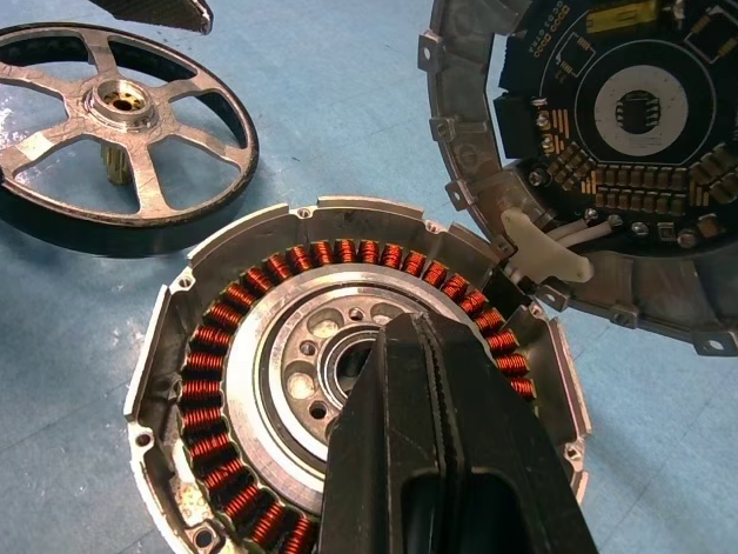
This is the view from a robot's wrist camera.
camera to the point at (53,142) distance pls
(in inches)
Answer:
5.0 inches
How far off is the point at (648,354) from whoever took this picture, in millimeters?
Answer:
156 millimeters
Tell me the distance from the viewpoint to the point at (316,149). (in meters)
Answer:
0.191 meters
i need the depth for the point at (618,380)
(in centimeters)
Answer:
14.8 centimeters
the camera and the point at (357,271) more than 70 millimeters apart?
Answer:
yes
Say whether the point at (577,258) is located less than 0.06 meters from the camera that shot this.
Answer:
no
